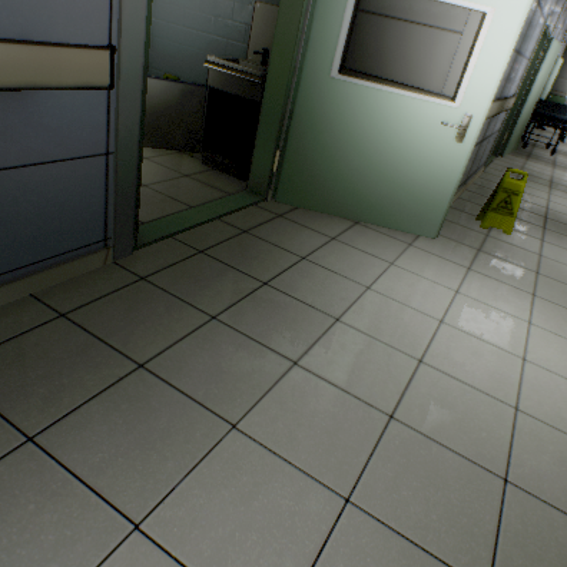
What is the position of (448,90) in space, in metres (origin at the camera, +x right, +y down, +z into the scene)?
(1.36, -1.59, 3.65)

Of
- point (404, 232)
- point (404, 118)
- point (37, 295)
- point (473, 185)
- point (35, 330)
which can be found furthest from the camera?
point (473, 185)

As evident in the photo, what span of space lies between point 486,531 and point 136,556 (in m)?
1.18

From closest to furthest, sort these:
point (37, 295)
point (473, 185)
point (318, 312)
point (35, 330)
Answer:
1. point (35, 330)
2. point (37, 295)
3. point (318, 312)
4. point (473, 185)

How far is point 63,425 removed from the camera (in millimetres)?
1682

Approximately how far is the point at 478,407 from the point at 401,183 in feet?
6.81

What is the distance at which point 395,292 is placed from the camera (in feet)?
9.95

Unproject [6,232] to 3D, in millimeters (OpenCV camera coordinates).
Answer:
(-1213, -229, 2032)

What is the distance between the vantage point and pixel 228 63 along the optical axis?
3.85m

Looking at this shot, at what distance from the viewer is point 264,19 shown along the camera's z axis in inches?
164

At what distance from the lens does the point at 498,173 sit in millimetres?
7049

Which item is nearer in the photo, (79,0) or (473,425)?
(79,0)

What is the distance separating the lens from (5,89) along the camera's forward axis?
5.59ft

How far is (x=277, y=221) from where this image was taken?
3.65 m

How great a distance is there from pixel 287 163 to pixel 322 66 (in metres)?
0.79

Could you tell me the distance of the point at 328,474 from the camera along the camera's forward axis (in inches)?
68.0

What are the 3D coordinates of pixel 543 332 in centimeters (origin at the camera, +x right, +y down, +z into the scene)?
(170, 32, 298)

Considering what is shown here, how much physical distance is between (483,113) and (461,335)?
179 centimetres

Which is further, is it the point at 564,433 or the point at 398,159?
the point at 398,159

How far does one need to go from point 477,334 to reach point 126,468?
2.12 metres

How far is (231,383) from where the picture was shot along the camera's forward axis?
2028mm

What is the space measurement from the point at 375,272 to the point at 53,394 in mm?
2160

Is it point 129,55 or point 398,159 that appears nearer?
point 129,55
